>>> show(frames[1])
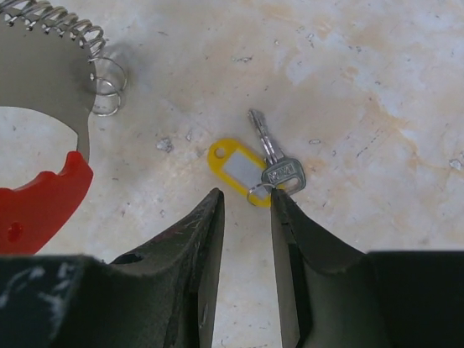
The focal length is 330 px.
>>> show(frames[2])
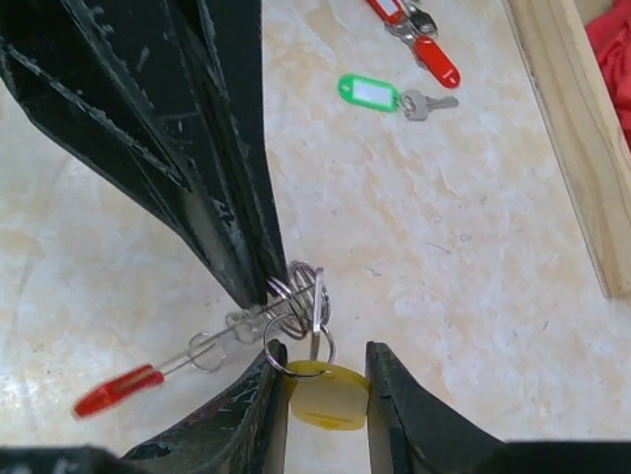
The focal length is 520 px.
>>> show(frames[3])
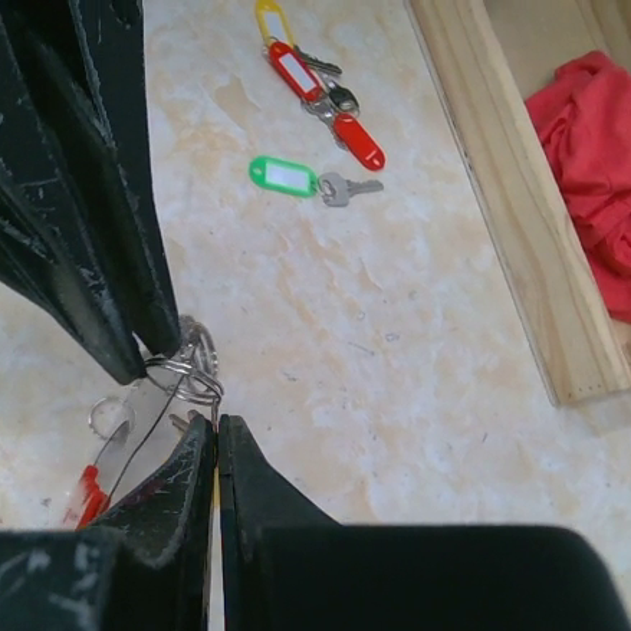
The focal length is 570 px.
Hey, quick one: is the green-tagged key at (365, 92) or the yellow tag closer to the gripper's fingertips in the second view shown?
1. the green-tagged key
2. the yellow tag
2
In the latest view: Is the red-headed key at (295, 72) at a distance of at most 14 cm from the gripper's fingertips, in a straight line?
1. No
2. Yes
1
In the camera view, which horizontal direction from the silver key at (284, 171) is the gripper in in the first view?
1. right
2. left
2
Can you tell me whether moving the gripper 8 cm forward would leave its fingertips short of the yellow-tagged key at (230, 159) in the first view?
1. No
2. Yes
1
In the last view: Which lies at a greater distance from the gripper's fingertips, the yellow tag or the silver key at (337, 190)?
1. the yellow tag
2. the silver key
1
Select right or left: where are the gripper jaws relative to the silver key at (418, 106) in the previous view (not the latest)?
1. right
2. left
2
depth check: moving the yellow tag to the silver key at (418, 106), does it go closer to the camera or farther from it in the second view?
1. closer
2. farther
2
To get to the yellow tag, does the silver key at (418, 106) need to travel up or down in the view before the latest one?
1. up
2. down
2
